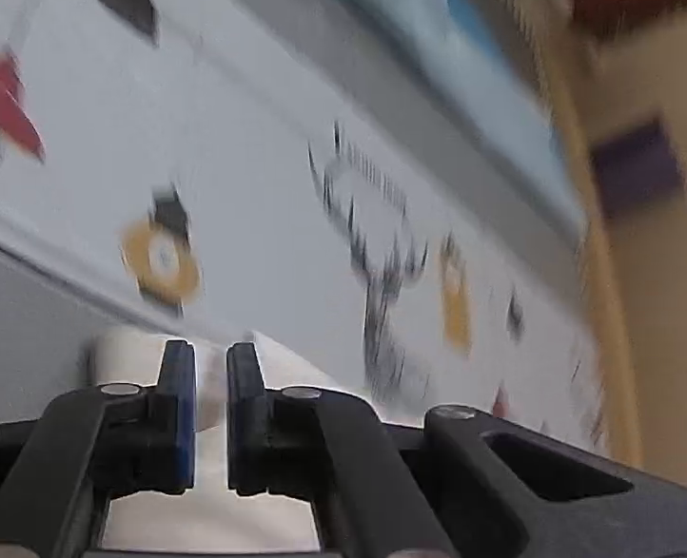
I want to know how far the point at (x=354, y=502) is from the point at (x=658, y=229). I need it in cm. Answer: 169.7cm
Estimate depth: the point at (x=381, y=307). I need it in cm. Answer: 60.7cm
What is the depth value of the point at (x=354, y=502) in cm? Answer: 7.7cm
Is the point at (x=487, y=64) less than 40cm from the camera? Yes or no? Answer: no
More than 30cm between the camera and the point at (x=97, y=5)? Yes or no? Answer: yes
